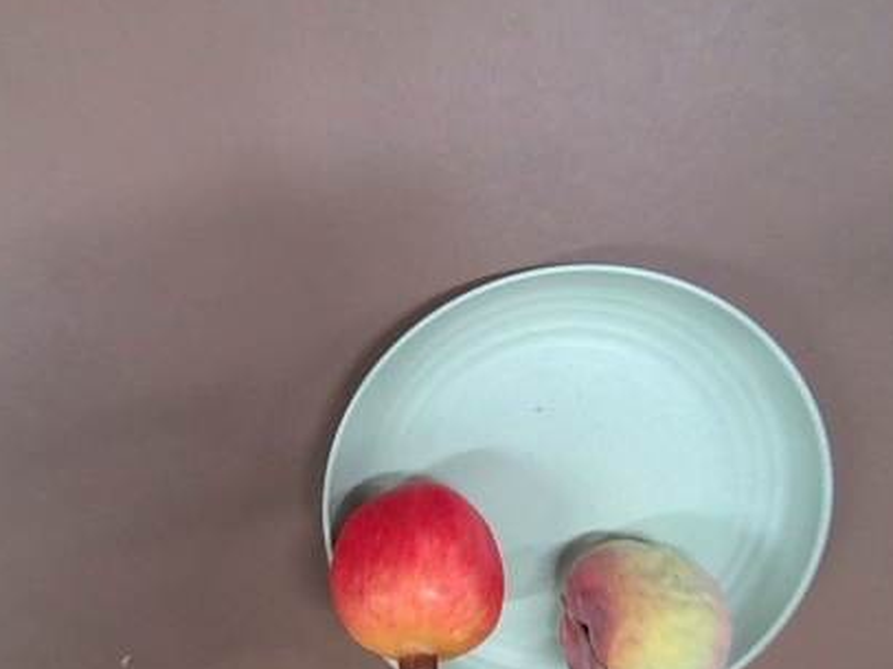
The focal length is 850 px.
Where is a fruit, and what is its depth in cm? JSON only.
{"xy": [417, 573], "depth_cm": 34.9}
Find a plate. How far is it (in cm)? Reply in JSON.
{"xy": [626, 402], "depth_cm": 38.3}
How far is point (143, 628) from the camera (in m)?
0.438
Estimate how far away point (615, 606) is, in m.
0.355
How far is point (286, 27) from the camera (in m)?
0.346
